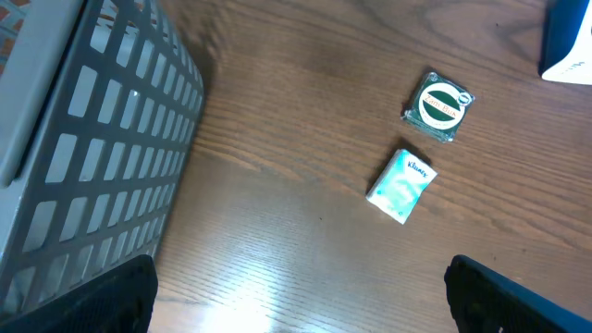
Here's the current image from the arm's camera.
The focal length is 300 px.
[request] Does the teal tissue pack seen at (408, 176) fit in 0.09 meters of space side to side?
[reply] yes
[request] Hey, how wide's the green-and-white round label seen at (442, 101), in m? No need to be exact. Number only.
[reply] 0.06
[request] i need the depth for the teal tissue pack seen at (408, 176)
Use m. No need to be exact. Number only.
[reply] 0.35
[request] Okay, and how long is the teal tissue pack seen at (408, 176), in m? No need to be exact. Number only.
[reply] 0.07
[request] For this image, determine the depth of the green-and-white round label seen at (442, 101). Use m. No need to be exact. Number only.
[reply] 0.36
